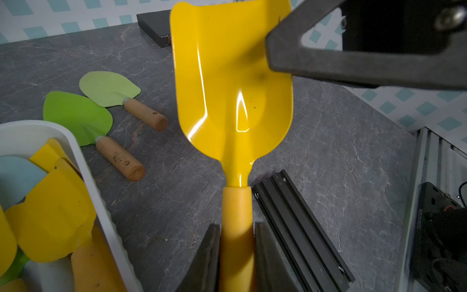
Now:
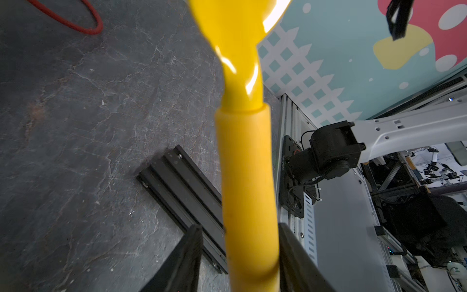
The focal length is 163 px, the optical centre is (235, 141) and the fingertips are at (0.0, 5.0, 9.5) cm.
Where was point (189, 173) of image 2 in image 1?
[291, 196]
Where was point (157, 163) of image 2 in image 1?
[267, 181]
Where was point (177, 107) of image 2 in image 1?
[284, 139]
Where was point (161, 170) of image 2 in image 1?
[269, 187]
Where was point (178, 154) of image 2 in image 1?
[283, 177]
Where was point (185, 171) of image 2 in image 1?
[288, 193]
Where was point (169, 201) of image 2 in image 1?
[273, 215]
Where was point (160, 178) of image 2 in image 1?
[268, 193]
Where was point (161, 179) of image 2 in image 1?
[268, 195]
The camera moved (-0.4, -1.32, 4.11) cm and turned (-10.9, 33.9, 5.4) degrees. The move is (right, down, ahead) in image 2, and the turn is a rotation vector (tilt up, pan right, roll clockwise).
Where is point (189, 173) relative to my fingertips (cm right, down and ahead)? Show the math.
Match in image 1: (291, 196)
Lens distortion: small, but non-square pixels can throw off triangulation
Depth by eye ~ 21.3 cm
Right of the camera ~ -6.1 cm
Down from the camera ~ 3.9 cm
Offset = (right, down, depth) - fingertips = (-6.1, 3.9, 21.3) - (0.0, 5.0, 9.5) = (-6.1, -1.1, 11.8) cm
Would closing now pinch that exact spot? no
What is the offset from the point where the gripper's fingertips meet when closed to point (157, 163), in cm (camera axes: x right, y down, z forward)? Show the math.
Match in image 1: (267, 181)
Lens distortion: small, but non-square pixels can throw off triangulation
Depth by eye ~ 19.4 cm
Right of the camera ~ -9.3 cm
Down from the camera ~ 2.4 cm
Offset = (right, down, depth) - fingertips = (-9.3, 2.4, 19.4) - (0.0, 5.0, 9.5) = (-9.3, -2.6, 9.9) cm
Would closing now pinch that exact spot? no
